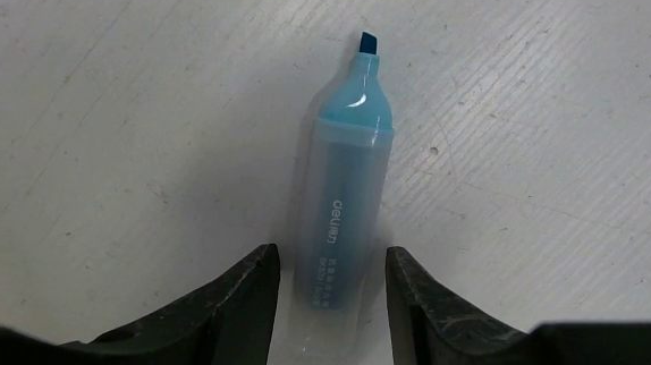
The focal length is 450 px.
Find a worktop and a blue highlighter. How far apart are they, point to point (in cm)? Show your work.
Worktop: pixel (582, 100), depth ≈ 14.4 cm
Blue highlighter: pixel (340, 185), depth ≈ 12.9 cm
Difference across the image ≈ 8.3 cm
Depth difference = 14.4 − 12.9 = 1.5 cm
Straight-line distance = √(difference across the image² + depth difference²) = √(8.3² + 1.5²) = 8.4 cm
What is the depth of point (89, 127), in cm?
13.4
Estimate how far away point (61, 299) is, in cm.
14.9
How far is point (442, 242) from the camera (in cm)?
15.4
